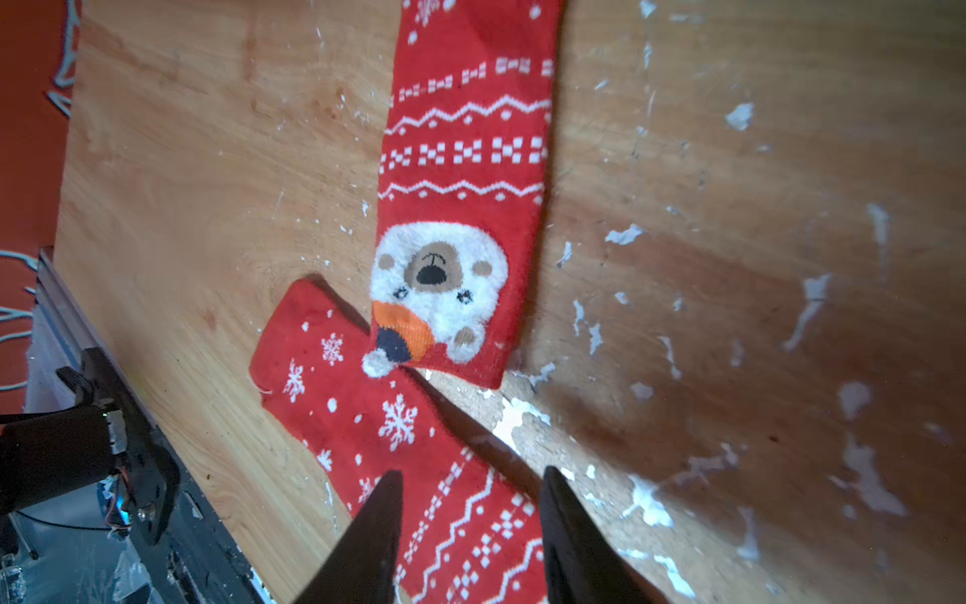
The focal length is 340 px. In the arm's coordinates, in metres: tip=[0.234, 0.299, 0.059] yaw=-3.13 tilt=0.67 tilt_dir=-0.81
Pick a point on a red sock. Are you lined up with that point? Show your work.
Red sock: pixel (464, 143)
Where the gripper would land if lowered straight down: (528, 433)
Offset right in the picture ≈ -0.024 m
Offset up in the picture ≈ 0.108 m
Picture right, in the arm's axes = (cos(yaw), sin(yaw)) = (cos(-3.13), sin(-3.13)) = (-1.000, -0.012)
Picture up, in the arm's axes = (-sin(yaw), cos(yaw)) = (0.012, -1.000)
Move = offset right × picture right + offset up × picture up = -0.024 × (-1.000, -0.012) + 0.108 × (0.012, -1.000) = (0.025, -0.108) m
Goal = tip + move = (0.234, 0.299) + (0.025, -0.108) = (0.259, 0.191) m
Length of the move = √(0.025² + (-0.108)²) = 0.111 m
Lined up (within 0.02 m)? 0.111 ≥ 0.02, so no
